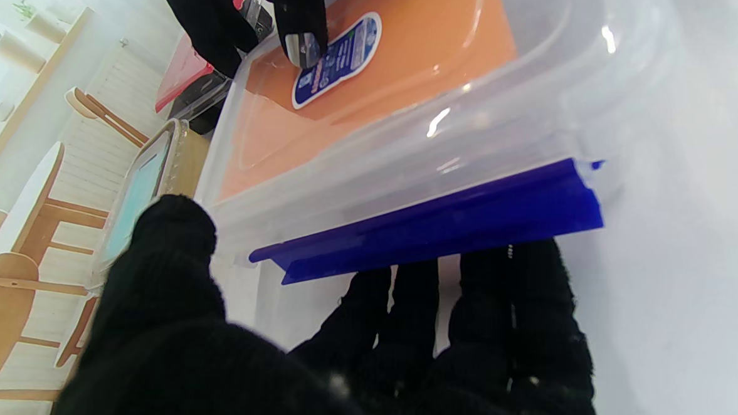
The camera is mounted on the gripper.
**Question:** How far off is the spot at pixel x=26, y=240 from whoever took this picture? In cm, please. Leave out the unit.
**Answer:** 42.4

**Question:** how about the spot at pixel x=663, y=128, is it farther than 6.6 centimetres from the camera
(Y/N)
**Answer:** Y.

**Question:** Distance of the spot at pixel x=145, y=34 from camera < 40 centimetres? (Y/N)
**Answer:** N.

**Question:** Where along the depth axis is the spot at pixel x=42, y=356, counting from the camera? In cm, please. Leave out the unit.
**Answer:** 41.6

